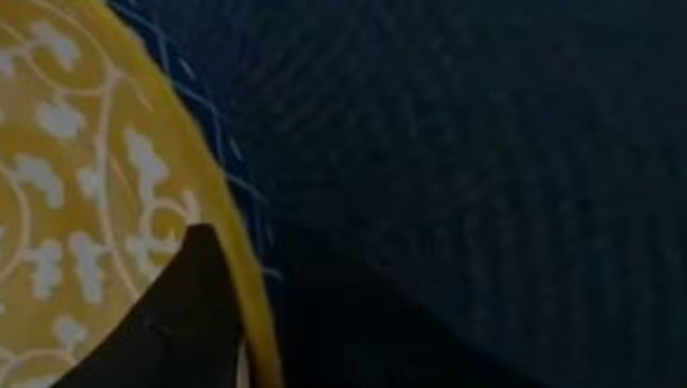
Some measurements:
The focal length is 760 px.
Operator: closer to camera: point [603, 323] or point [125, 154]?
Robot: Point [125, 154]
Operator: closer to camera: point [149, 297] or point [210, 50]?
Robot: Point [149, 297]
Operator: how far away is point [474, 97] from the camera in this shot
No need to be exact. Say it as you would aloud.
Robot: Fourteen centimetres
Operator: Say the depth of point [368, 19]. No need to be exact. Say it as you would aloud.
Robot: Fourteen centimetres
